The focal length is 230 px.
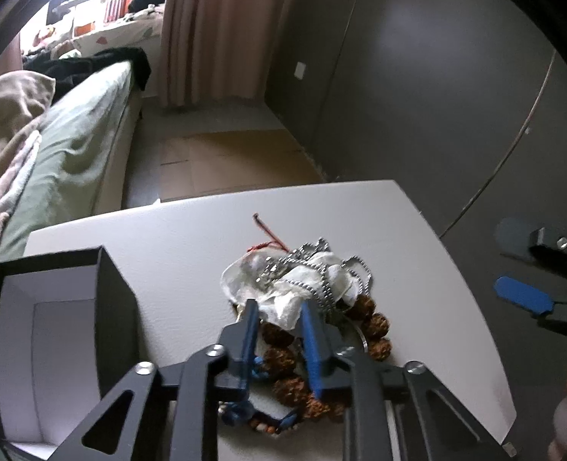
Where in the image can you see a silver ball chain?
(325,281)

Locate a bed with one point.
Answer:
(71, 144)

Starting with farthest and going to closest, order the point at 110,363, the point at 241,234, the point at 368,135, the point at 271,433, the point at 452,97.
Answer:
the point at 368,135 > the point at 452,97 > the point at 241,234 > the point at 271,433 > the point at 110,363

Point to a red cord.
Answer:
(269, 232)

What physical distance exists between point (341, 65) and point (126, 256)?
958 millimetres

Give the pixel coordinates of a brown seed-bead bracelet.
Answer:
(376, 323)

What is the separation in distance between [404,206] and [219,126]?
3.733 ft

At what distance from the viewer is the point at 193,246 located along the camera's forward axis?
16.7 centimetres

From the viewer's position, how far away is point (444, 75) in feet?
1.324

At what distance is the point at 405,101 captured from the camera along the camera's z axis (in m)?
0.551

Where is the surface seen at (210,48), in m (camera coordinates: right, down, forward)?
(-0.396, -1.029, 0.978)

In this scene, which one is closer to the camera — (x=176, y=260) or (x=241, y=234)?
(x=176, y=260)

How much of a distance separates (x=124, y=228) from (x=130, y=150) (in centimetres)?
103.0

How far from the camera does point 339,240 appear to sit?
0.658 feet

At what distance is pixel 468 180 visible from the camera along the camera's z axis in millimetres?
433

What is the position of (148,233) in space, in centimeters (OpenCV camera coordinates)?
(-10.7, 0.1, 16.5)

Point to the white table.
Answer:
(186, 247)

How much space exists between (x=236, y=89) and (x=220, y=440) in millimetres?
1574

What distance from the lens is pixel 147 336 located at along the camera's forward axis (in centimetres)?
11.8

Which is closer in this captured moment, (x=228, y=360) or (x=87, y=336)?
(x=228, y=360)

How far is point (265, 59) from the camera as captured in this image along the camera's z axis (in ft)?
3.880

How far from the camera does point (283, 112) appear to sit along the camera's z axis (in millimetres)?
1245

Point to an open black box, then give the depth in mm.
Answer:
[117, 308], 94 mm
